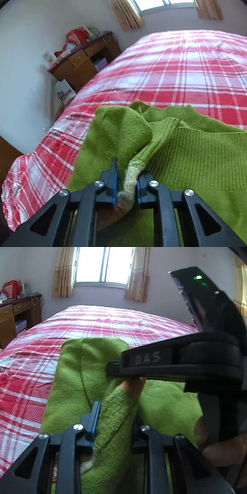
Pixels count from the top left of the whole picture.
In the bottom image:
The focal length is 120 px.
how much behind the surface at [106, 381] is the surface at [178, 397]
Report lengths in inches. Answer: 0.9 in
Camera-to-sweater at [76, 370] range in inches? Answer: 5.8 in
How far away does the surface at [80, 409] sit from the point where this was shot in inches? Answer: 4.3 in
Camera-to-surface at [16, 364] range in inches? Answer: 6.8 in
